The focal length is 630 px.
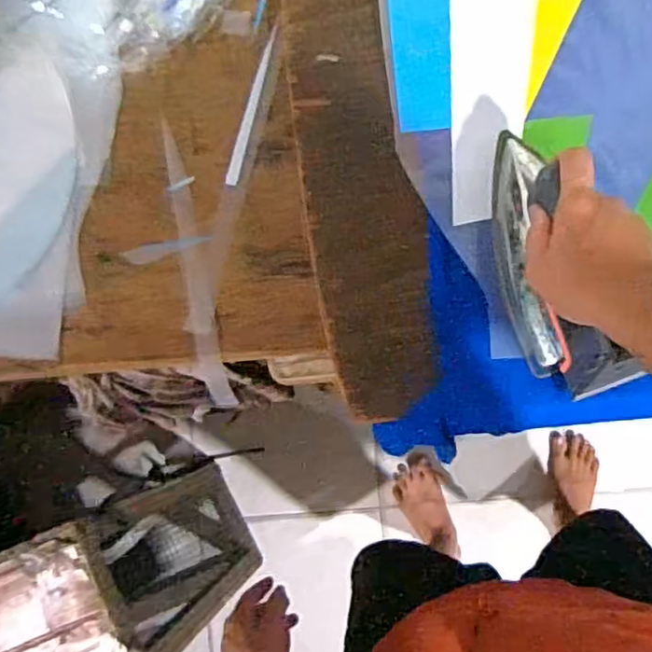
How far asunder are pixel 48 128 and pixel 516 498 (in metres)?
1.062

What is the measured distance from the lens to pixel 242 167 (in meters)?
0.624

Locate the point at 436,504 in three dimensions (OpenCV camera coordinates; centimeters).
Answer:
(24.1, 38.1, 128.6)

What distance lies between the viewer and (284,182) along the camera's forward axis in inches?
23.42

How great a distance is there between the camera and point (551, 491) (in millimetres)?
1253

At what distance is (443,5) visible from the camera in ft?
1.869

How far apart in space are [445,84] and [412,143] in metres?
0.059

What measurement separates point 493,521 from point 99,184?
39.76 inches

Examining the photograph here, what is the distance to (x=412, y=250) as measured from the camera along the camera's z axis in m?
0.559

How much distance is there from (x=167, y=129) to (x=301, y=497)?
0.934 meters

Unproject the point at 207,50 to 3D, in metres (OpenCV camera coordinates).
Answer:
(-0.102, -0.250, 0.632)

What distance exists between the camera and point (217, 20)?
639 mm

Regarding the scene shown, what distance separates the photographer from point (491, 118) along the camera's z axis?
21.89 inches

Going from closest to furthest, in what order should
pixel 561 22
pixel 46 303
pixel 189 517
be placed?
pixel 561 22, pixel 46 303, pixel 189 517

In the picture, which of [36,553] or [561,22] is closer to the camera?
[561,22]

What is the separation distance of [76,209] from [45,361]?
0.144 m

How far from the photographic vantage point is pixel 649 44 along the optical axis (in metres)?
0.543

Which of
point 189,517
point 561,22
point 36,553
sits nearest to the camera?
point 561,22

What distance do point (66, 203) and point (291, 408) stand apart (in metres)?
0.824

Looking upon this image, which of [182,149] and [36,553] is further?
[36,553]

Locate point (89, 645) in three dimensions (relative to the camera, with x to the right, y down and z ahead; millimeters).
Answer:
(-301, 423, 844)

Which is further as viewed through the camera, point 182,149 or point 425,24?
point 182,149

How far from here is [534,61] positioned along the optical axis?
0.556 meters
